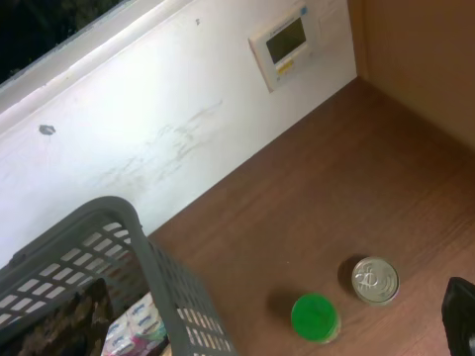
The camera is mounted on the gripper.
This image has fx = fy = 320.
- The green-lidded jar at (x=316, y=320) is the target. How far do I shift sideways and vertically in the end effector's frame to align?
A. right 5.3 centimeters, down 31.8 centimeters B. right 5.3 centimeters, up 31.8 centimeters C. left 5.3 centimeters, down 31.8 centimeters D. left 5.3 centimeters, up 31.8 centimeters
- A. right 5.3 centimeters, down 31.8 centimeters
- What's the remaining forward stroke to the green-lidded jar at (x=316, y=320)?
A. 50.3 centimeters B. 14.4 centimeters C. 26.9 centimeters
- C. 26.9 centimeters
